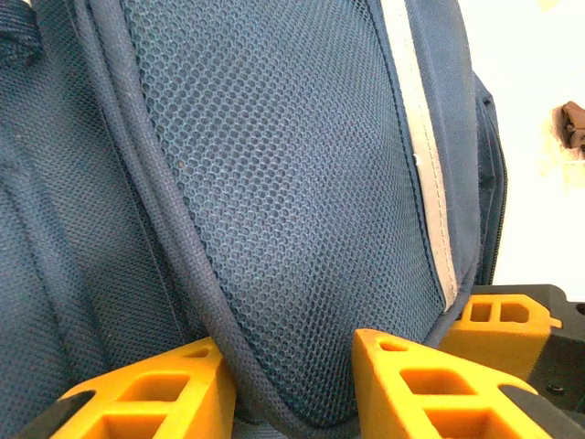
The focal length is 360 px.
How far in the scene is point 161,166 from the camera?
2.77 inches

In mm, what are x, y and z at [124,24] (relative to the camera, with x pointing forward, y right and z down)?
(69, -32, -38)

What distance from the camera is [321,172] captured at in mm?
97

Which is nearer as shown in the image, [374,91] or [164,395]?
[164,395]

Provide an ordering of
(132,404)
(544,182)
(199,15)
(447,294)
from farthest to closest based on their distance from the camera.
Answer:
(544,182) → (447,294) → (199,15) → (132,404)

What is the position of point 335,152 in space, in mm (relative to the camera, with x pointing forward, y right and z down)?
(102, 13, -19)

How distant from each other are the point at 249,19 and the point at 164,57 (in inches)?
1.08

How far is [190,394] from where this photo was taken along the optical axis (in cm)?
6.3

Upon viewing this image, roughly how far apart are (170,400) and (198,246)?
0.033 m

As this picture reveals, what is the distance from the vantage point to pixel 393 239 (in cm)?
11.5

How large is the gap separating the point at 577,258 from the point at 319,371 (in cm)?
39.6

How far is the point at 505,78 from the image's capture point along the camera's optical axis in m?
0.386

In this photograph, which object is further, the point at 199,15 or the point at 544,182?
the point at 544,182

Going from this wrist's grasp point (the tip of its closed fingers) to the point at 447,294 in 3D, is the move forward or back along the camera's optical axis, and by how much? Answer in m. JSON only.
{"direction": "forward", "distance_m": 0.042}

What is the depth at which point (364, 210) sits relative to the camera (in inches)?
4.21

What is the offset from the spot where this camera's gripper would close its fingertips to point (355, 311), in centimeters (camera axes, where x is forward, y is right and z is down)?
(0.4, 1.7, -0.8)

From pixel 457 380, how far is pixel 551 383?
109 mm

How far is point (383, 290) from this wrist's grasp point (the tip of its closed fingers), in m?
0.033

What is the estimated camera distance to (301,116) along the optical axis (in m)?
0.096

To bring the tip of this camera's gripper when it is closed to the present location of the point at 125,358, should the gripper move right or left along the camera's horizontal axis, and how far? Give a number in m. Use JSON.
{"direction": "left", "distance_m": 0.047}

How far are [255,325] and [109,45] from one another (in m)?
0.062

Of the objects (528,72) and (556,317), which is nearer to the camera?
(556,317)

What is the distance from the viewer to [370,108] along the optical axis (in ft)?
0.378

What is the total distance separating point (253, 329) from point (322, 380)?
0.083 ft

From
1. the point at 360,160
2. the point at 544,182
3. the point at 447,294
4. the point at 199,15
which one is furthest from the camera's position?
the point at 544,182

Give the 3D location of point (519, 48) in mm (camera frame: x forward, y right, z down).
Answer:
(427, 280, -205)

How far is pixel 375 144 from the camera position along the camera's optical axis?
11.4cm
